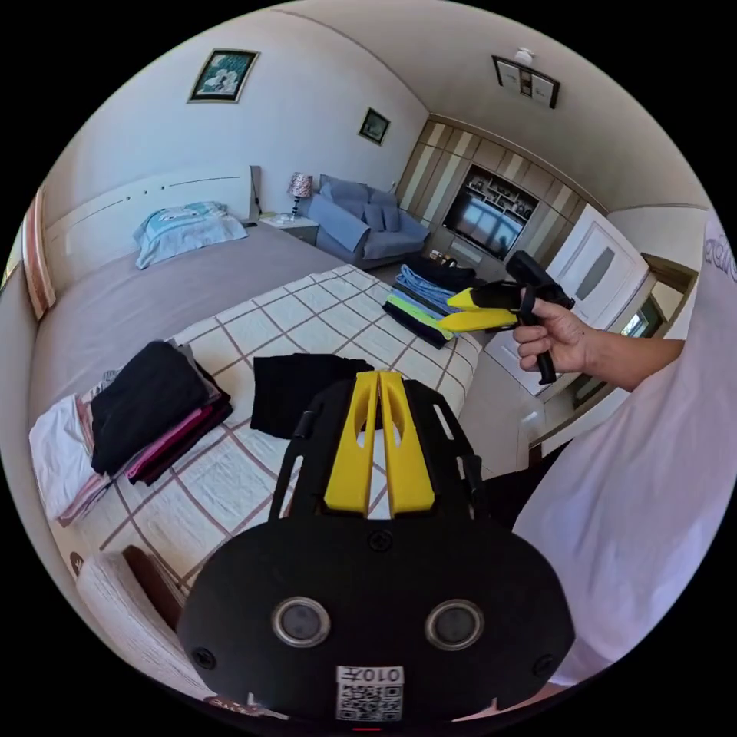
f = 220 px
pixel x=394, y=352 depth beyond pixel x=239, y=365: 25.2 centimetres
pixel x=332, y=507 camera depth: 6.0 centimetres
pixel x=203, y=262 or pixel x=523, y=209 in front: Pixel x=203, y=262
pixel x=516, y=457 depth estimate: 141.0 centimetres
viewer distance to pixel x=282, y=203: 161.5 centimetres
